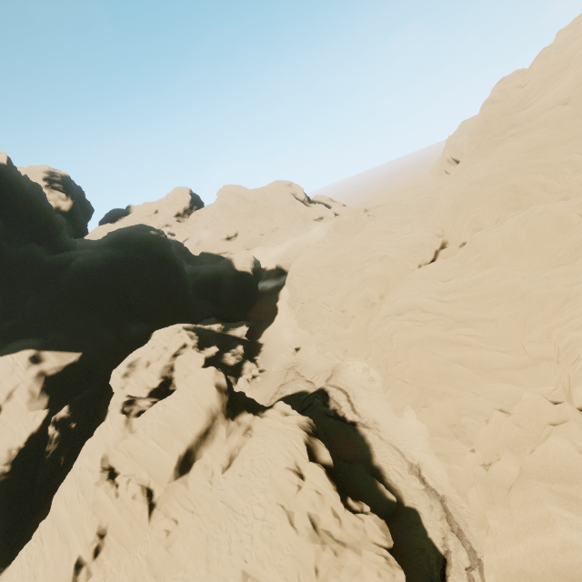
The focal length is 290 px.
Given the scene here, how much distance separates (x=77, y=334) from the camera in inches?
1703

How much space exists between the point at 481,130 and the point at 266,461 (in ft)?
130

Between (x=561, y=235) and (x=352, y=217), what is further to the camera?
(x=352, y=217)

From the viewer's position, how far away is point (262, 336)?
55.4 meters

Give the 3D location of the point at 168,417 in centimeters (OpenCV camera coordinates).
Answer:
(-959, 994, 2281)

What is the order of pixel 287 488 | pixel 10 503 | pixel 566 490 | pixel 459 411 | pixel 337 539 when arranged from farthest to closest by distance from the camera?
pixel 10 503 → pixel 459 411 → pixel 287 488 → pixel 337 539 → pixel 566 490

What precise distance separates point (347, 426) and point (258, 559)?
627 inches

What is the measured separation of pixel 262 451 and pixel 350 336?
2094cm

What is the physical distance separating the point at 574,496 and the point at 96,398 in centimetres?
5004

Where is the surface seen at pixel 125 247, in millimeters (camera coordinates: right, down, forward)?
(-31741, -8261, 55656)

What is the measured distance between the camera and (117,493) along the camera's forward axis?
1886 centimetres

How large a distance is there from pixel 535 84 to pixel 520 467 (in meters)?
39.0

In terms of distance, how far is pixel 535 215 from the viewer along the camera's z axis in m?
20.9

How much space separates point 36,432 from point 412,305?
43404mm

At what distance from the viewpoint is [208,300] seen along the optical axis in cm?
6512

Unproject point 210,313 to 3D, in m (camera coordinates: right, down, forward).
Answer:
(-16.87, 4.67, 61.00)

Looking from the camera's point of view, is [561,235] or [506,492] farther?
[561,235]

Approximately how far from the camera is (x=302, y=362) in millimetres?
42562

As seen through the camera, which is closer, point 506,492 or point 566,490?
point 566,490

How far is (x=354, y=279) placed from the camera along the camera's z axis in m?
36.8

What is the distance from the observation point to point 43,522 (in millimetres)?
21172

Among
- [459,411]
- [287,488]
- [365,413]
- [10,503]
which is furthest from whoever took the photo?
[10,503]

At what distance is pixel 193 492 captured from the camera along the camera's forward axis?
64.4ft
